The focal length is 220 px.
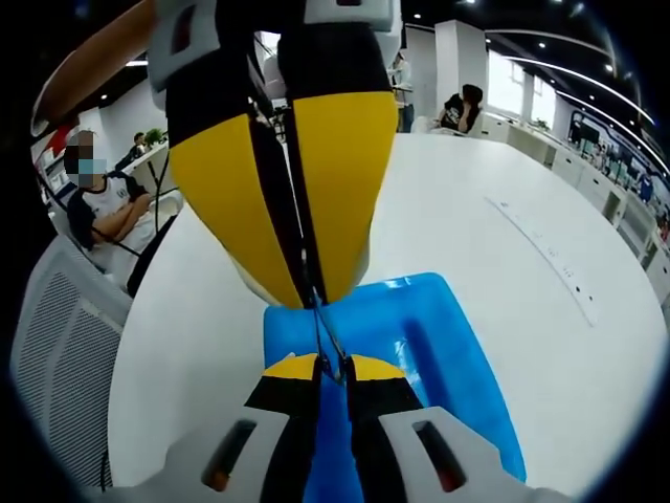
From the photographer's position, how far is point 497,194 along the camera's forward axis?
0.33m

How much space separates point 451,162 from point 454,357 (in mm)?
474

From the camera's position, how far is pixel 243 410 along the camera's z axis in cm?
5.5

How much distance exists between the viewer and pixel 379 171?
0.04 m

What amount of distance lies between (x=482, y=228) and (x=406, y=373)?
22.7 cm

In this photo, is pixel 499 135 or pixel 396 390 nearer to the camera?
pixel 396 390

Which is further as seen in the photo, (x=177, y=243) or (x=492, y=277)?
(x=177, y=243)

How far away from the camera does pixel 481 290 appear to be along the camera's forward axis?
18.8cm

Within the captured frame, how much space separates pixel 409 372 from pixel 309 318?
8.5cm

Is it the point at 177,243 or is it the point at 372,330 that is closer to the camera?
the point at 372,330

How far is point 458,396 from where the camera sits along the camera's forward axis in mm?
110

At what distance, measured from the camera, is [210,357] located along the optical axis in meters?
0.16

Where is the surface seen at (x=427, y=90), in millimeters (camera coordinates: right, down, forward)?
(1740, -3164, 3086)

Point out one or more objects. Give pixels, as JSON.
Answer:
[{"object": "tweezers", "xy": [324, 324]}]

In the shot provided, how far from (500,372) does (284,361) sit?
0.17m

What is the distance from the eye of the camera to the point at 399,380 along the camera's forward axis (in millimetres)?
76

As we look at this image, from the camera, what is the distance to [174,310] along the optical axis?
193 millimetres

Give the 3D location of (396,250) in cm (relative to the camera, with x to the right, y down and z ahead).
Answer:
(6.6, -0.6, 23.8)
